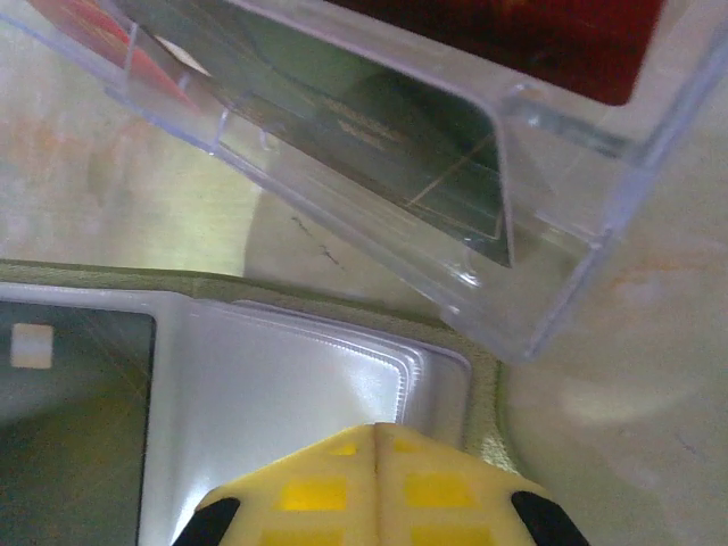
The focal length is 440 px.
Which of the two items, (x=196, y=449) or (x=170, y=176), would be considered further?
(x=170, y=176)

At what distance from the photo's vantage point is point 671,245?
0.074 metres

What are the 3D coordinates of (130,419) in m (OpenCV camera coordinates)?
(-0.062, 0.038, 0.115)

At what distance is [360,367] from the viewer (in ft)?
0.318

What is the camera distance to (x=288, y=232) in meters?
0.114

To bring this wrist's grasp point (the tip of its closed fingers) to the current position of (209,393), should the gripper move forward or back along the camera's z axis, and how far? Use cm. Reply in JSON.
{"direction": "forward", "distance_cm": 1.8}

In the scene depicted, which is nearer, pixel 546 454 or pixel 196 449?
pixel 546 454

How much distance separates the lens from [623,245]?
0.078m

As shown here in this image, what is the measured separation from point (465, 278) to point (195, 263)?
0.270ft

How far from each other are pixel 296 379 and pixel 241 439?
0.074 ft

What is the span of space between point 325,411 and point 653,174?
0.260 feet

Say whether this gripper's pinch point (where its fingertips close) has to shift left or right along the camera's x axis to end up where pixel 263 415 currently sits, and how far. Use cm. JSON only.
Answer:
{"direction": "left", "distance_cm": 2.6}

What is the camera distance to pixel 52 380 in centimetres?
10.9

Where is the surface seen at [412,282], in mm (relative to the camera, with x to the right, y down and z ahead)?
(10, 2, 98)

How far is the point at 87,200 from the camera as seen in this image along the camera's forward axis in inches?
6.25

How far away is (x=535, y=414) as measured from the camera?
0.284 feet

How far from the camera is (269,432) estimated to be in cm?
10.5

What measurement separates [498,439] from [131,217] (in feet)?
0.428

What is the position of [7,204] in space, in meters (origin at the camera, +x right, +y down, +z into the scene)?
(-0.155, -0.030, 0.188)

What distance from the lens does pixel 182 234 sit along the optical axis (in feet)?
0.440

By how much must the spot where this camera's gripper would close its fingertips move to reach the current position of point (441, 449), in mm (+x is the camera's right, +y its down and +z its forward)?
(11, -6, -16)

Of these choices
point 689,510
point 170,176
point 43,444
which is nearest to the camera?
point 689,510

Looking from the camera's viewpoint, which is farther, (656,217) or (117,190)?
(117,190)

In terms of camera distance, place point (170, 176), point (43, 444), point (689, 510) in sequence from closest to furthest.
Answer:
point (689, 510) → point (43, 444) → point (170, 176)

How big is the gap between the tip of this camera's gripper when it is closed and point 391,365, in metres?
0.017

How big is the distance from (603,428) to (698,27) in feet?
0.228

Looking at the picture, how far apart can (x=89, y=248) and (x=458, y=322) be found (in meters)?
0.138
